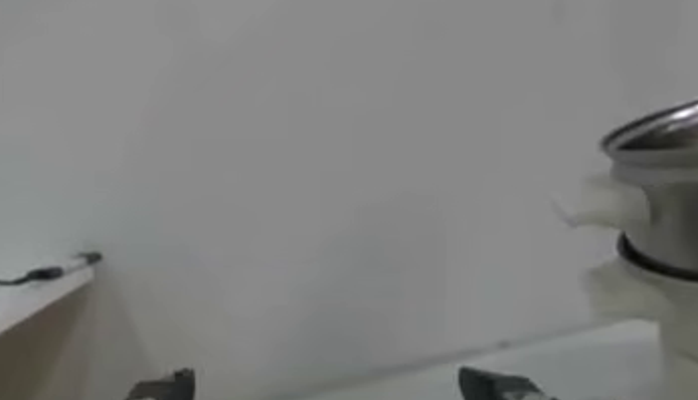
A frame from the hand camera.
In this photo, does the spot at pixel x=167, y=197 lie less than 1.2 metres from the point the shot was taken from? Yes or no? yes
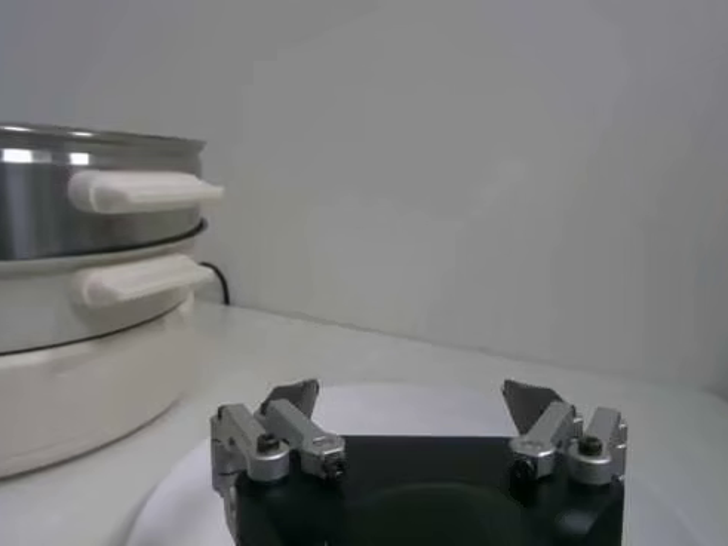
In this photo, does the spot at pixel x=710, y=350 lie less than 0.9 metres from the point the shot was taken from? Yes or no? yes
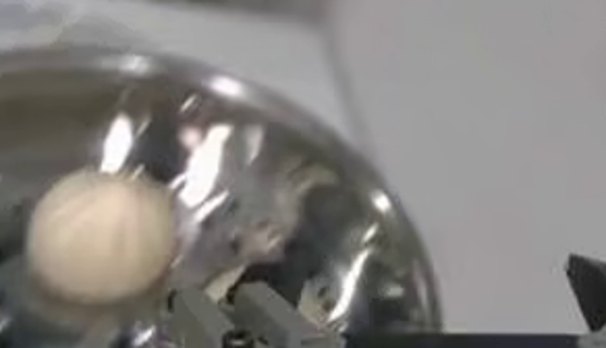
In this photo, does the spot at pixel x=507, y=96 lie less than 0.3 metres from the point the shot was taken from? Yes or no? no
